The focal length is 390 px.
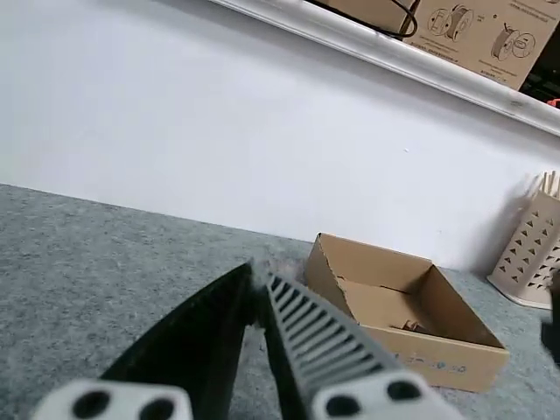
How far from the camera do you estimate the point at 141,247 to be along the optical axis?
0.391 m

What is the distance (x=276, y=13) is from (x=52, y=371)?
35.1 centimetres

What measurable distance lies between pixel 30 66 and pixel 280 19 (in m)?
0.244

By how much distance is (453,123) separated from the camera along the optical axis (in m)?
0.513

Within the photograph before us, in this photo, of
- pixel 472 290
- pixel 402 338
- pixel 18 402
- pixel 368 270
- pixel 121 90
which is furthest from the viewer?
pixel 472 290

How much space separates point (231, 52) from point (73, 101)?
167 mm

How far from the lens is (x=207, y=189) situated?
0.473 meters

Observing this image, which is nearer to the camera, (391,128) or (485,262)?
(391,128)

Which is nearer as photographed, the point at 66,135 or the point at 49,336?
the point at 49,336

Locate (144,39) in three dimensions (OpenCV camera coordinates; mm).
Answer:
(-132, -168, 388)

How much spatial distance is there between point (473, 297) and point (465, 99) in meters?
0.270

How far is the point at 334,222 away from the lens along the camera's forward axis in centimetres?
53.7

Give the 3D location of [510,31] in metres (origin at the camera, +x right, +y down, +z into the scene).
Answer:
(0.287, -0.224, 0.490)

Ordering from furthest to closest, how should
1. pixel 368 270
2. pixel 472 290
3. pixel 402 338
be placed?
1. pixel 472 290
2. pixel 368 270
3. pixel 402 338

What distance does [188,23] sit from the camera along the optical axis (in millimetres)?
390

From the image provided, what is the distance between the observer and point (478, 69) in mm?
511

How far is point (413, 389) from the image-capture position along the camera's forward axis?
72 millimetres

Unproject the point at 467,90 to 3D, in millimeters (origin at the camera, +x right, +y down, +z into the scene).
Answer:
(223, -143, 470)

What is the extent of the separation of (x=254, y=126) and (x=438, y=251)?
0.349m

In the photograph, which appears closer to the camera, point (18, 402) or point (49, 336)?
point (18, 402)

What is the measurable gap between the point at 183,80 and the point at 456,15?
0.330 metres

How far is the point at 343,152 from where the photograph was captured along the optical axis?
494 millimetres

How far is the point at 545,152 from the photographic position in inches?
22.39
